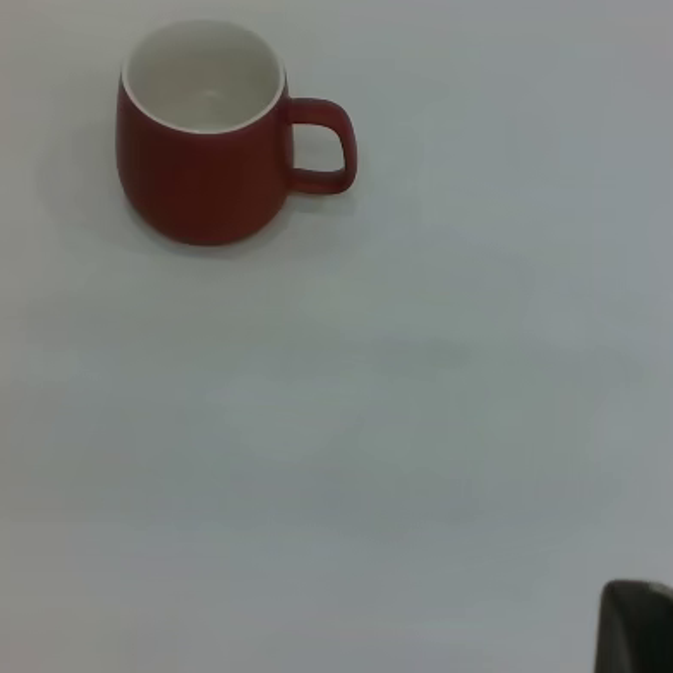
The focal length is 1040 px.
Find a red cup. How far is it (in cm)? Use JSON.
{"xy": [205, 155], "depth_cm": 49.8}
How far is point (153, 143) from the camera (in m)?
0.502
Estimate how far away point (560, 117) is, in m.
0.632
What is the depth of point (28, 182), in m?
0.576
